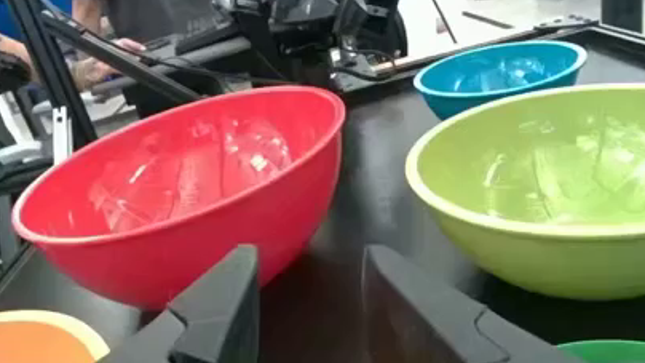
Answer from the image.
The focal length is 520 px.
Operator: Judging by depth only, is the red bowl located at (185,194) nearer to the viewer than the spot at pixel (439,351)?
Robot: nope
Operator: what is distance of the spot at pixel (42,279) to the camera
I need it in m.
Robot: 0.431
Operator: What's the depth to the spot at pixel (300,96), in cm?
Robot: 41.8
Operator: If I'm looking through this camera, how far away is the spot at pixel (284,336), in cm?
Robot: 30.4
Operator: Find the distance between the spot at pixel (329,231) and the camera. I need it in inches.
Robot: 15.8
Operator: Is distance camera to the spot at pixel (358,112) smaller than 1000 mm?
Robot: yep
